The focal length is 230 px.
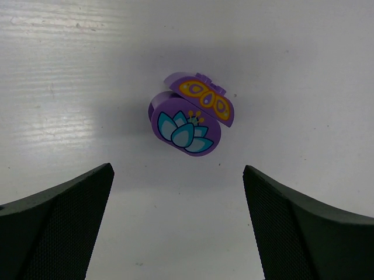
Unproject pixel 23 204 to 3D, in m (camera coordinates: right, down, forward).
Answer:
(-0.058, 0.023, 0.081)

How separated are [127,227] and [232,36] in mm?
219

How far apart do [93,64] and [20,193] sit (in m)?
0.14

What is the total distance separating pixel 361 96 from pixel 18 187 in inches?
14.35

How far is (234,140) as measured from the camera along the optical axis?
237 millimetres

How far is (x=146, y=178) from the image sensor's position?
0.23m

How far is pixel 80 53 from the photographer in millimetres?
176

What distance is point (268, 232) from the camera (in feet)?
0.34

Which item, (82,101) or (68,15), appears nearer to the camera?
(68,15)

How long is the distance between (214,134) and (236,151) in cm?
6.0

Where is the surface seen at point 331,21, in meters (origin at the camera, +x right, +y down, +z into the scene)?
(0.137, -0.113, 0.213)

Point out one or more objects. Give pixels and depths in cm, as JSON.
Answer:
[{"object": "bare white counter", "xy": [70, 70], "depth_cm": 17.9}, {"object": "purple legos", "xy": [189, 116], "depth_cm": 18.2}]

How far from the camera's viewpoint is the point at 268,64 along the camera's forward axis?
21.5 cm

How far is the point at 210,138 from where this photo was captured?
194 millimetres

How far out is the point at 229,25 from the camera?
193 millimetres

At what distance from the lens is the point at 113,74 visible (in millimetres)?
187

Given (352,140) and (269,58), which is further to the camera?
(352,140)

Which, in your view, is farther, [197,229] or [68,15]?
[197,229]
